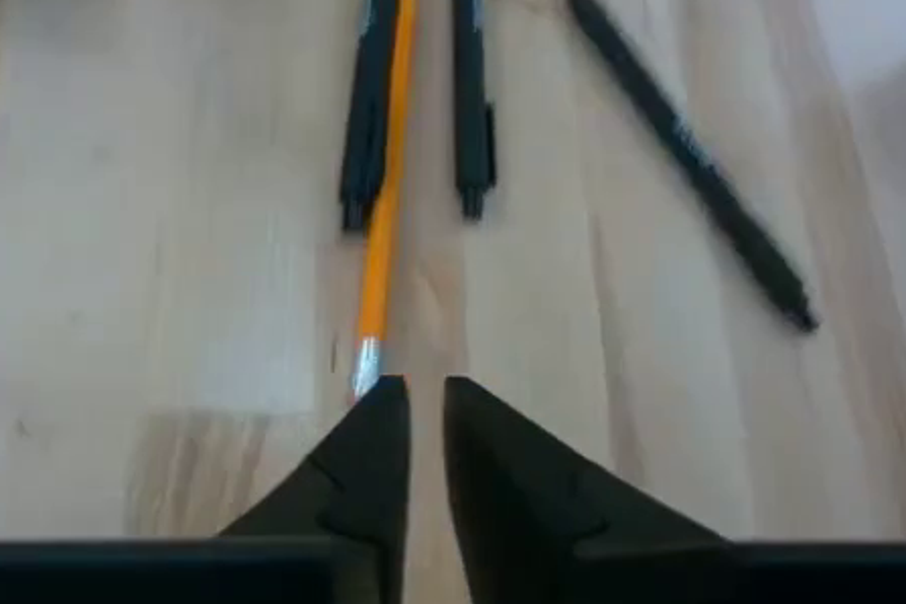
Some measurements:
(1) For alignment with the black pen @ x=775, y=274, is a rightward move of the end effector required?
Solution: yes
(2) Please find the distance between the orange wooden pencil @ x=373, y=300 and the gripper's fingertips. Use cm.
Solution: 7 cm
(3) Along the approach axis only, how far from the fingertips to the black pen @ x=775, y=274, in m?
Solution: 0.11 m
